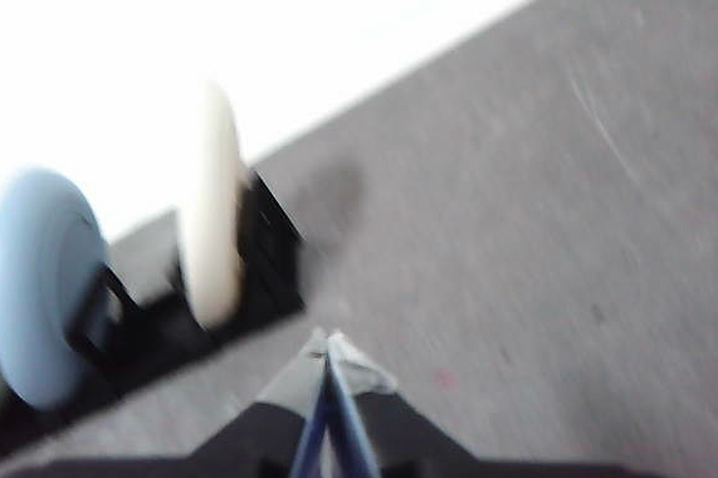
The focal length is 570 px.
Which way is the light blue plate at (45, 247) from the gripper, left or right? Answer in JSON.

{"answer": "left"}

How far forward must the end effector still travel before its fingertips draw even with the light blue plate at (45, 247) in centimeters? No need to be exact. Answer in JSON.

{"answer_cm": 29}

